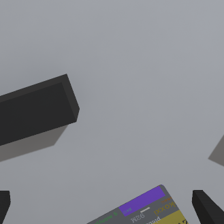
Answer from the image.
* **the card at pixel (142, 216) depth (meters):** 0.288
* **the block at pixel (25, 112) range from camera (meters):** 0.220
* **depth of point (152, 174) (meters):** 0.276
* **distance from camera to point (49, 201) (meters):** 0.282
